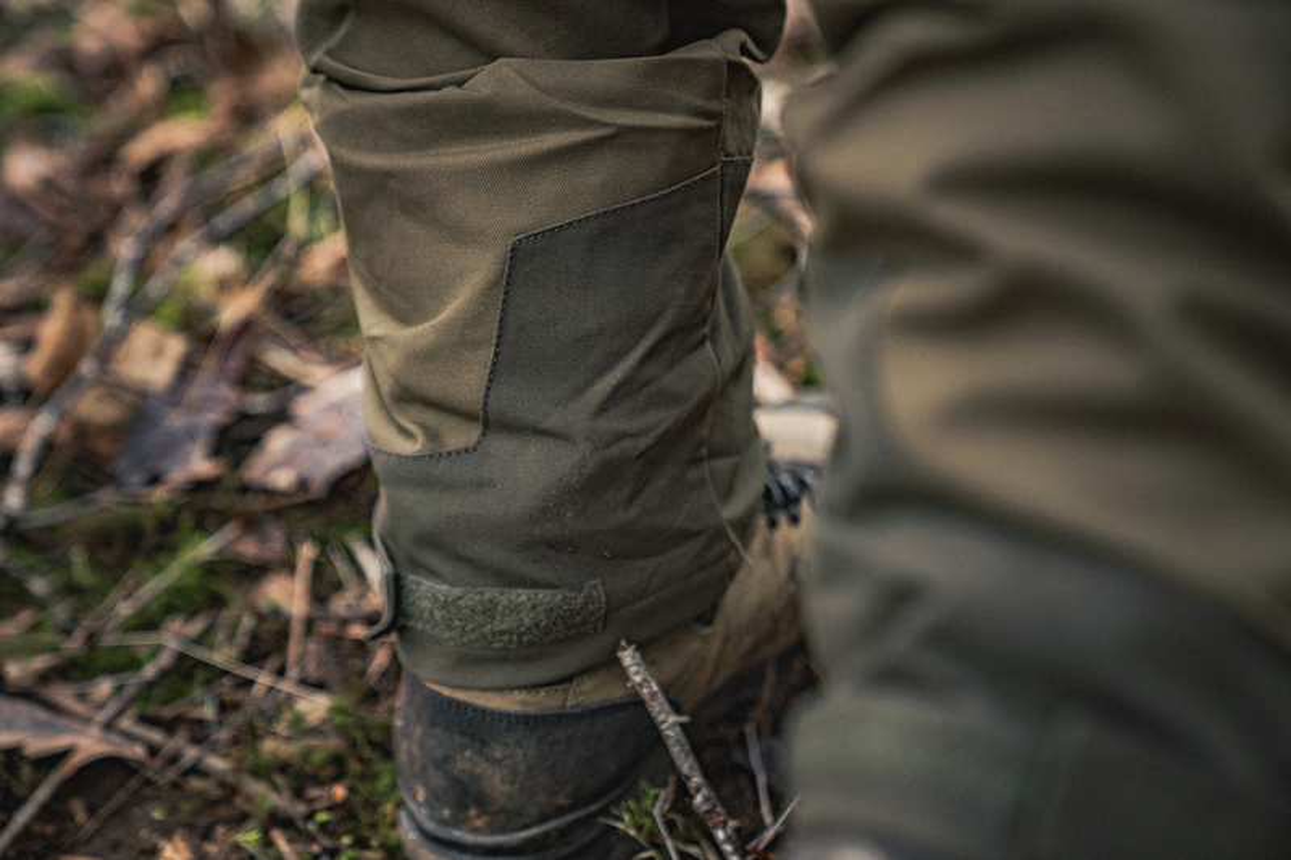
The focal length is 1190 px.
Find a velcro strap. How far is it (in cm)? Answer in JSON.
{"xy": [499, 613], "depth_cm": 43.2}
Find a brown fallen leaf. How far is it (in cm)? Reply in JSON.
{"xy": [186, 425], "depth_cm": 65.6}
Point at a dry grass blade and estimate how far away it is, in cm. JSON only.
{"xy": [171, 575], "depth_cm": 59.0}
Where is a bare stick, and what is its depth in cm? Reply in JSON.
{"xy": [244, 670], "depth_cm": 54.9}
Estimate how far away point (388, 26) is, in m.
0.405
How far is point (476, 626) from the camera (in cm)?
43.4
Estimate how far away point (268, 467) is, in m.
0.622
